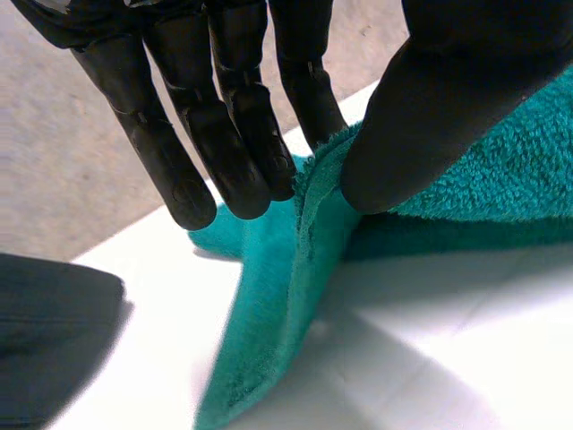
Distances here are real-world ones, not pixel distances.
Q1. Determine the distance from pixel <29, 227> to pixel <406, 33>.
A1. About 849 millimeters apart.

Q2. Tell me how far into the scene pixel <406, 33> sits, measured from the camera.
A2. Maybe 811 millimeters.

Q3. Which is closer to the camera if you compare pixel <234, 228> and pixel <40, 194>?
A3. Pixel <234, 228>, I think.

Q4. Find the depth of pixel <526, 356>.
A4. Roughly 124 millimeters.

